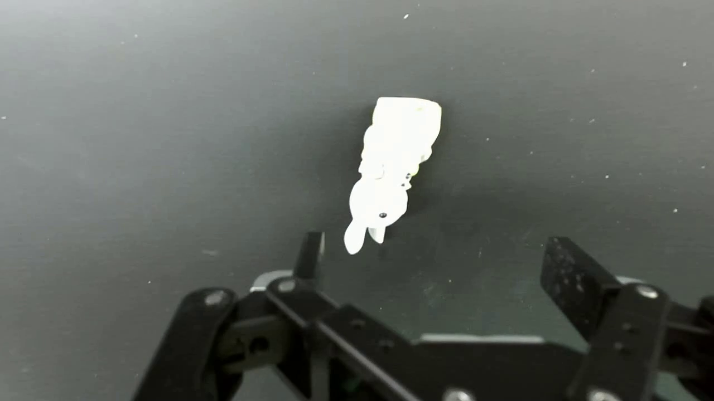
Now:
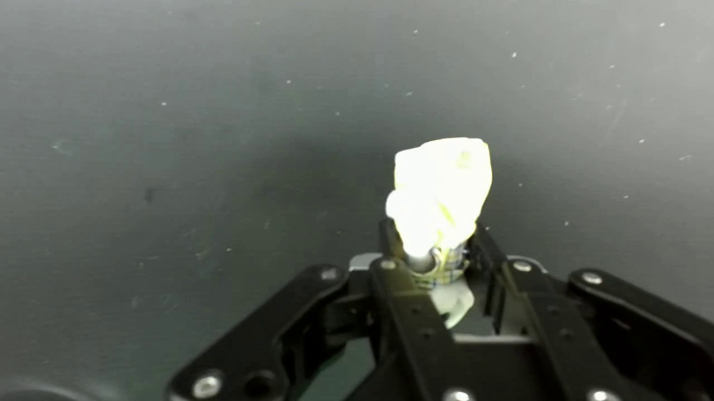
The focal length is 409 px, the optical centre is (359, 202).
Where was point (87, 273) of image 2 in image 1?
hidden
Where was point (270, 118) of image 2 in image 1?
[476, 170]
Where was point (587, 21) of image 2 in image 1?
out of view
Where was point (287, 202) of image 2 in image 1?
[495, 231]
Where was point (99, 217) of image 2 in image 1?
[346, 280]
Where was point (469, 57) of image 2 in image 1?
[643, 75]
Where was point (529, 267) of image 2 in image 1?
on the gripper
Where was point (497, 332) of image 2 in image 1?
on the gripper
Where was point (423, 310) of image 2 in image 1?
on the gripper
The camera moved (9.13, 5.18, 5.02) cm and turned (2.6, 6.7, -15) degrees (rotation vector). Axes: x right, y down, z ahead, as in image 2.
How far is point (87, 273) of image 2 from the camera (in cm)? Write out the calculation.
Match in image 1: hidden, so can't triangulate
Depth by eye ≈ 25.2 cm
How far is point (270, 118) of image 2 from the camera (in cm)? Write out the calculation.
Match in image 1: (476, 170)
Lens distortion: small
Corrected for the turn = (476, 170) rotated by (-2.6, -6.7, 15) degrees = (428, 213)
Disparity in x = 428 − 270 = 158 px
Pixels from centre = 428 − 359 = 69 px
Depth = (focal length × move right − pixels from centre × move ahead) ÷ disparity = (409 × 9.13 − 69 × 5.02) ÷ 158 = (3734.17 − 346.38) ÷ 158 = 3387.79 ÷ 158 = 21.4 cm
